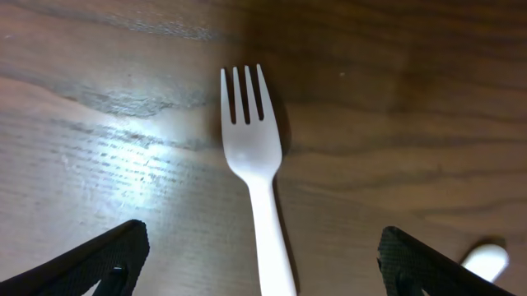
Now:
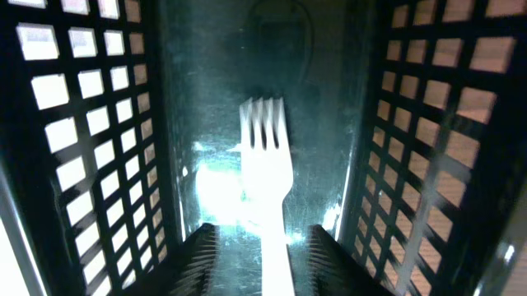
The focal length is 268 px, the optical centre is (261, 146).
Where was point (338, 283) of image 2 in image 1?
on the gripper
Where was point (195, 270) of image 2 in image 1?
on the gripper
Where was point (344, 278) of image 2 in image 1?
on the gripper
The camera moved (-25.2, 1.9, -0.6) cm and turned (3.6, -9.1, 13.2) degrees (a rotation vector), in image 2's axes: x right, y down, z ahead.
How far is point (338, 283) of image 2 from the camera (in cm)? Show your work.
Same point in image 1: it moves with the camera, so can't triangulate
Depth by eye ~ 6.6 cm
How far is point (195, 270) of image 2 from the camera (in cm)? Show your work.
Same point in image 1: it moves with the camera, so can't triangulate
Depth by eye ~ 7.7 cm
